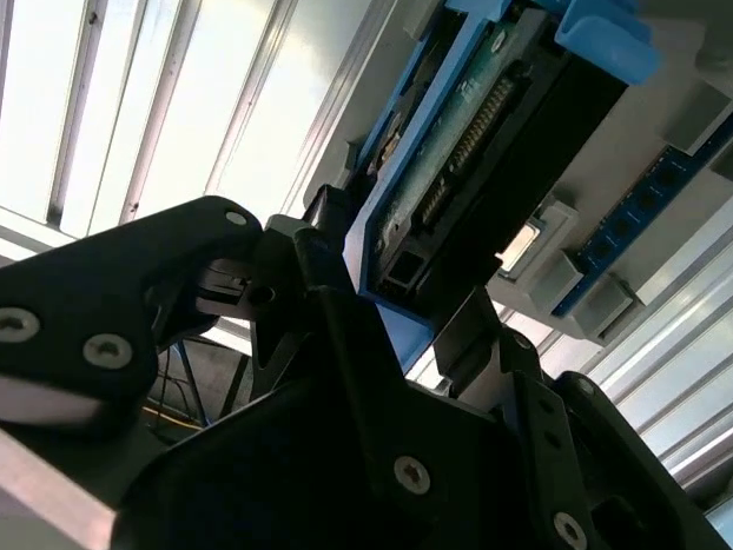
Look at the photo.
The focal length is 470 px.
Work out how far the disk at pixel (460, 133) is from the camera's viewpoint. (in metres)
Looks like 0.100 m.
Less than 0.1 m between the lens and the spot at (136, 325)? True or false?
true
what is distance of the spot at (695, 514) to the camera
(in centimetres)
Estimated at 8.8 cm.
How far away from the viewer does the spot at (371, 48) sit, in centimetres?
Roughly 22.5 cm.
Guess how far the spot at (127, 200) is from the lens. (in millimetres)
Roughly 275 mm from the viewpoint.
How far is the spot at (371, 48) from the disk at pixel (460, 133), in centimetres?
Just about 14.9 cm.
